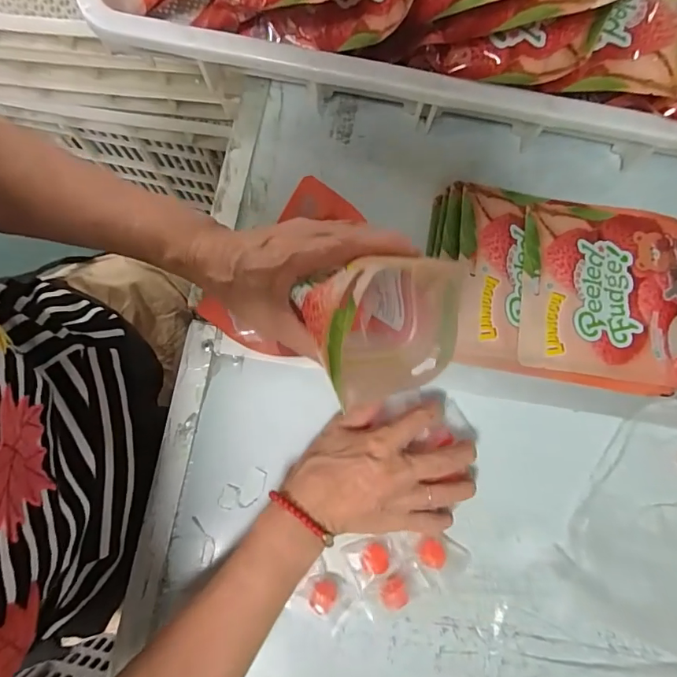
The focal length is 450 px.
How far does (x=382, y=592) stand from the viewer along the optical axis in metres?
0.355

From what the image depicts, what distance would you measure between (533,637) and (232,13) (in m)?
0.585

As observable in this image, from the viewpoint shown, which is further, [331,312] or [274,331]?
[274,331]

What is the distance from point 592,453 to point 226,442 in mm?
310

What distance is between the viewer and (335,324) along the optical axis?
22.9cm

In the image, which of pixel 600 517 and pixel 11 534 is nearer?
pixel 11 534

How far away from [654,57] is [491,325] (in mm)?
229

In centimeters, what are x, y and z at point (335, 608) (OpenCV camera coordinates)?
(-0.1, 20.6, 35.4)

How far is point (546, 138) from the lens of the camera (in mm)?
437

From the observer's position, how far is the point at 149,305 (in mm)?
491

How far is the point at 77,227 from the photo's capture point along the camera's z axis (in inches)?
11.94

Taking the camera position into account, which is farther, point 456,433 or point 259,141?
point 259,141

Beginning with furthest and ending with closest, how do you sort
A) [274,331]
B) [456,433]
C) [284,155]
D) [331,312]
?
[284,155], [456,433], [274,331], [331,312]

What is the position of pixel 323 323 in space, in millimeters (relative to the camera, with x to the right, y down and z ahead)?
(-7, -8, 238)

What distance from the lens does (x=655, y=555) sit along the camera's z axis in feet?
1.213

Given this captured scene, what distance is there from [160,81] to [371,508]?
599 millimetres

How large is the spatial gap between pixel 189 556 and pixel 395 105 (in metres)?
0.448

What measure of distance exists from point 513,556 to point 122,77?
717mm

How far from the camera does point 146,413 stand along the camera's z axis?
1.319ft

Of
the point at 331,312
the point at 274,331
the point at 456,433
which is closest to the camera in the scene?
the point at 331,312

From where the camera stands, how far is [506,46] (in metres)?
0.344

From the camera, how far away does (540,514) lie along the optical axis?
1.232 ft

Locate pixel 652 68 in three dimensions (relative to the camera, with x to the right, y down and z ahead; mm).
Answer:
(229, -196, 317)
